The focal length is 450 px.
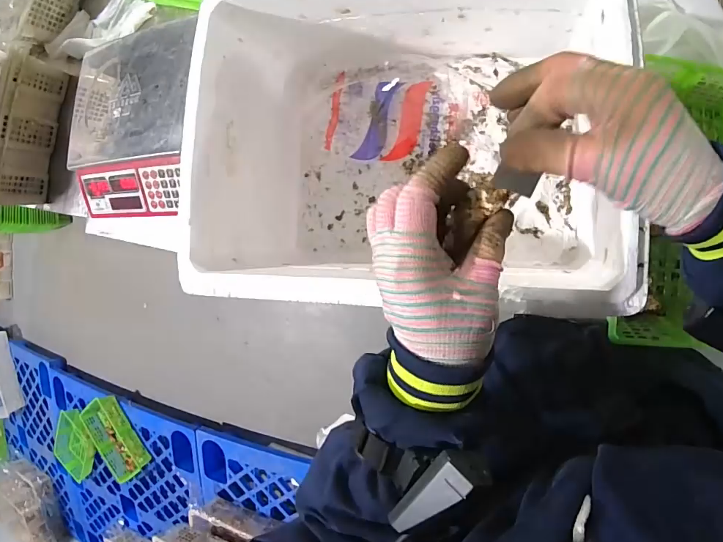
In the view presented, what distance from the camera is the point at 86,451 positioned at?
5.267ft

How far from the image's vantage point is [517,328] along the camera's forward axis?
52.7 centimetres

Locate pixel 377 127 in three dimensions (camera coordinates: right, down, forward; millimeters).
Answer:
(18, -189, 576)

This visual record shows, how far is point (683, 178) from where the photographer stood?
0.17 metres

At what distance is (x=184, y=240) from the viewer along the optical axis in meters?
0.41

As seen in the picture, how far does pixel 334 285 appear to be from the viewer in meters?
0.41

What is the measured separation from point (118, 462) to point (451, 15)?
1.91 meters

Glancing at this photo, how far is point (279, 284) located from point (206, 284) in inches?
2.91

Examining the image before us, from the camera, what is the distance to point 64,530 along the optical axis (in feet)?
5.91

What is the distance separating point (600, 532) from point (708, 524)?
5.5 centimetres

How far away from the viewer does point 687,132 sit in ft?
0.56

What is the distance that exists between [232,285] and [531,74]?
307 millimetres

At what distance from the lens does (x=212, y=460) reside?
146.8 centimetres

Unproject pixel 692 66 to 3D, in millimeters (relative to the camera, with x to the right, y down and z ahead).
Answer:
(376, -242, 378)

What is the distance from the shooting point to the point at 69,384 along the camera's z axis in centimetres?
165.0

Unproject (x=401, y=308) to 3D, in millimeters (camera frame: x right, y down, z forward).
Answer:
(22, 21, 252)
